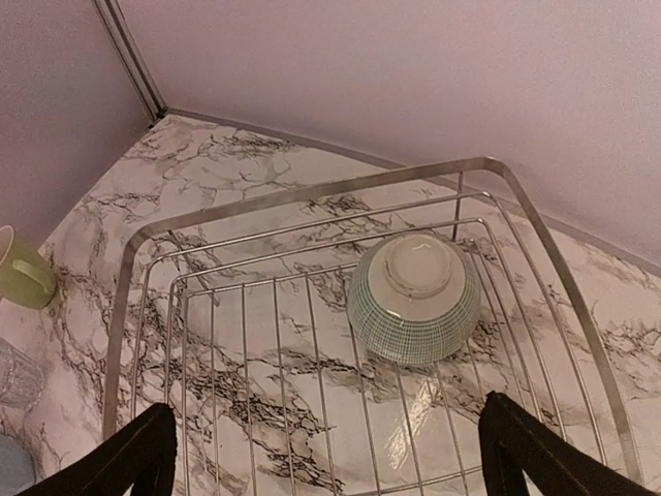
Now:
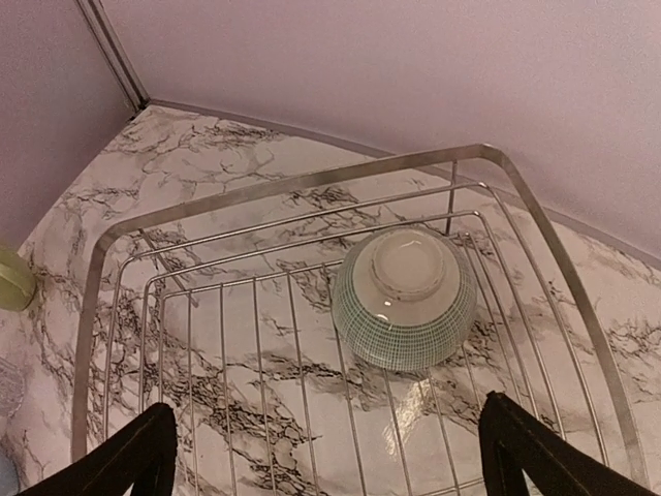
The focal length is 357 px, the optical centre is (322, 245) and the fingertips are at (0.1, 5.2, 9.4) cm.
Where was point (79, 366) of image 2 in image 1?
[110, 361]
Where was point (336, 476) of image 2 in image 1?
[350, 465]
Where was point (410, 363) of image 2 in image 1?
[419, 356]
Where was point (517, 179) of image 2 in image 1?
[519, 190]
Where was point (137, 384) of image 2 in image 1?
[160, 378]
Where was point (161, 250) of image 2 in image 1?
[183, 252]
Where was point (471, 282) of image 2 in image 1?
[475, 283]
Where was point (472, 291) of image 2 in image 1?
[476, 292]
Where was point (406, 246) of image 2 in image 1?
[416, 249]
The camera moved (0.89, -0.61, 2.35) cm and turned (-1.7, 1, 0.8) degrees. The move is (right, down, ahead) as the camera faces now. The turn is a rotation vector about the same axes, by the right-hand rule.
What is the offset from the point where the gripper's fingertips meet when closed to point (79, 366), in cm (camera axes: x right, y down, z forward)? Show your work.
Match in image 1: (110, 361)
Lens distortion: too large to triangulate
Estimated depth ≈ 18.1 cm
Right of the camera ≈ -15.4 cm
Down from the camera ≈ 7.7 cm
From the fingertips = (right, down, depth) − fingertips = (-15.4, 7.7, 18.1) − (0.1, 5.2, 9.4) = (-15.5, 2.5, 8.7) cm
Between the fingers? no
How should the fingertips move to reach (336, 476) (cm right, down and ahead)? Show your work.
Match in image 1: (350, 465)
Lens distortion: too large to triangulate
Estimated depth ≈ 22.5 cm
Right of the camera ≈ 1.0 cm
Down from the camera ≈ 17.0 cm
From the fingertips = (right, down, depth) − fingertips = (1.0, 17.0, 22.5) − (0.1, 5.2, 9.4) = (0.9, 11.8, 13.1) cm
Between the fingers? no
